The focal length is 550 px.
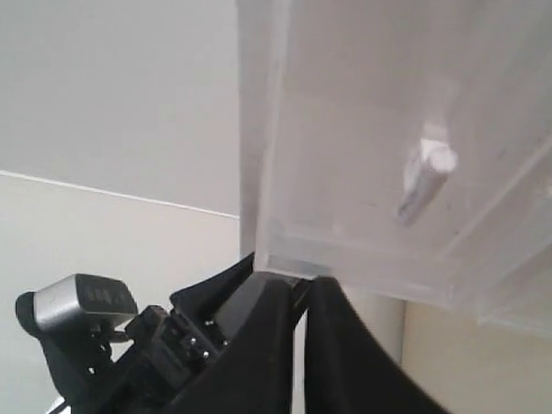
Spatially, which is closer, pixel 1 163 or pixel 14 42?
pixel 14 42

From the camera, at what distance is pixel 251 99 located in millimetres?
198

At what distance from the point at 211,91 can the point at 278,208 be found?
0.42 meters

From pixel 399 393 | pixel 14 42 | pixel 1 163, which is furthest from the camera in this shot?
pixel 1 163

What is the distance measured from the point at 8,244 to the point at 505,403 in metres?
0.79

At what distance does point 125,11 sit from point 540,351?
1.656 ft

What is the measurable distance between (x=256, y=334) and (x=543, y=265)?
0.27 m

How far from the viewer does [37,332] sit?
0.952 ft

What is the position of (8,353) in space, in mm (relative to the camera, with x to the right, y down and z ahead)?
(-404, 221, 880)

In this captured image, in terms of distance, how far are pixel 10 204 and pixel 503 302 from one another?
85.7 cm

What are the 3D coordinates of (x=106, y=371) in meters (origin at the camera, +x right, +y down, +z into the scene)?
(-0.087, 0.084, 0.296)

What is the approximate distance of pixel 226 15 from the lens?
543 millimetres

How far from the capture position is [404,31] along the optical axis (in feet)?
0.60

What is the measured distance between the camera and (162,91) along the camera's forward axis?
2.244 ft

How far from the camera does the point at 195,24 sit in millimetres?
564

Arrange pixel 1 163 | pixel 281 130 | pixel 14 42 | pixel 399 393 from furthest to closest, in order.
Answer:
1. pixel 1 163
2. pixel 14 42
3. pixel 281 130
4. pixel 399 393

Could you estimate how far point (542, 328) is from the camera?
0.40 metres

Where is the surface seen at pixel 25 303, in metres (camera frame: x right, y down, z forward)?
(-0.127, 0.049, 0.294)

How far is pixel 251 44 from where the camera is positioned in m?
0.17

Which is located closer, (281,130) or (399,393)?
(399,393)

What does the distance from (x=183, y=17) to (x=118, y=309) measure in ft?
1.12

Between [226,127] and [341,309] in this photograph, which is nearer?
[341,309]

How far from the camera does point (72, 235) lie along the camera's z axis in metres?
0.97
